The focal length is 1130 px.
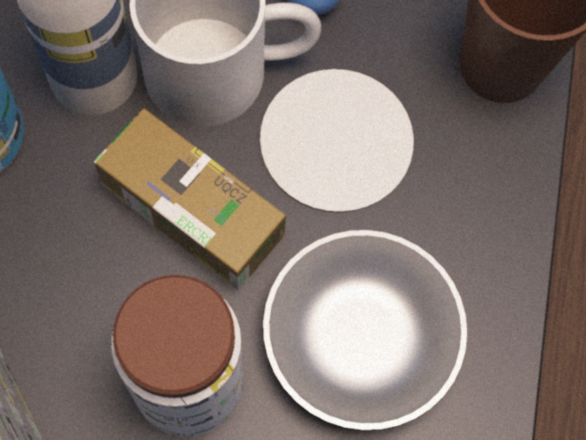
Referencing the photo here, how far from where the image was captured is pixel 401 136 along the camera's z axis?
0.760 m

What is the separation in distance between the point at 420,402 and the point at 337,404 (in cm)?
5.1

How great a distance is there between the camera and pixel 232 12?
76.5cm

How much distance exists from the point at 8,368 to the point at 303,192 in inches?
8.60

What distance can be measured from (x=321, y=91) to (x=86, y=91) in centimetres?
15.8

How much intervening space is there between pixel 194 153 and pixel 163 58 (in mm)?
65

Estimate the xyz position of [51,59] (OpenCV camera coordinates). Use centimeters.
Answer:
(-14.8, -9.8, 69.3)

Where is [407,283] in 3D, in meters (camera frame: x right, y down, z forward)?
(0.073, 0.040, 0.720)

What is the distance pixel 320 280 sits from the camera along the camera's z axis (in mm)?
719

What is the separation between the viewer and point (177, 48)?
776mm

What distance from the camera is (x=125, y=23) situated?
70.0cm

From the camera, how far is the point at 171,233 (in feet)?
2.369

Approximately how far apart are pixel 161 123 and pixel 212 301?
17.4 centimetres

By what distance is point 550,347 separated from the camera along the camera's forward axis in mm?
1470

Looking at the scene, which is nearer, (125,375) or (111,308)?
(125,375)

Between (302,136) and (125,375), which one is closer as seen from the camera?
(125,375)

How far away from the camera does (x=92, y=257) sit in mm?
730

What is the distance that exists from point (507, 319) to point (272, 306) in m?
0.154

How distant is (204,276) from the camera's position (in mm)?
728

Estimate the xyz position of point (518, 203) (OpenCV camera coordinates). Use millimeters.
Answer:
(150, -11, 751)
